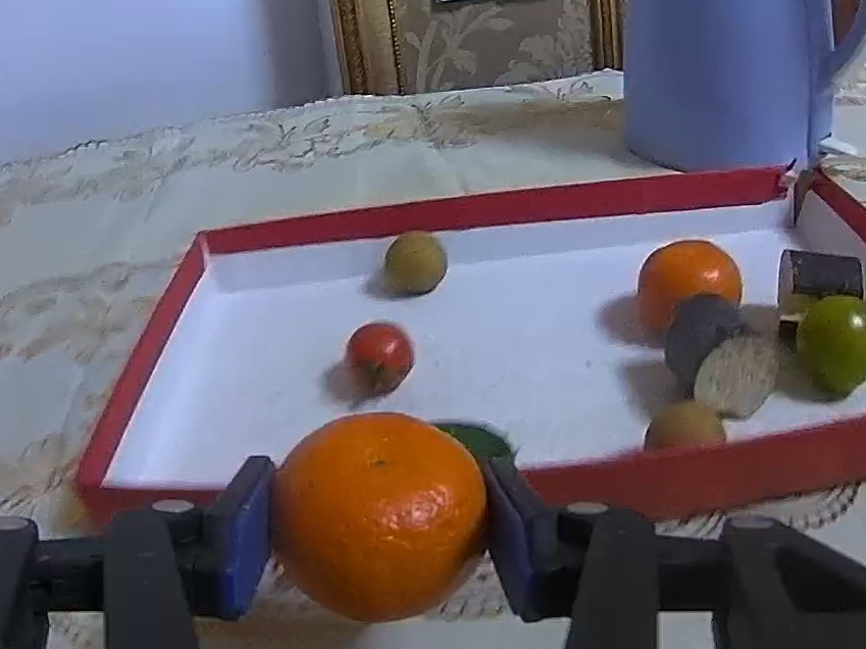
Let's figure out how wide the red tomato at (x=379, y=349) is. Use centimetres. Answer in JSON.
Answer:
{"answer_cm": 2.4}
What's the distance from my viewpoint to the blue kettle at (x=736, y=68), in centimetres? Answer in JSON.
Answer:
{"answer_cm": 41.4}
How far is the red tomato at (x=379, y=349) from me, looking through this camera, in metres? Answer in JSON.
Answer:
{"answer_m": 0.281}
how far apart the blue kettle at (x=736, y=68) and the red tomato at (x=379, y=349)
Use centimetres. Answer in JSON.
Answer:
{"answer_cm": 29.8}
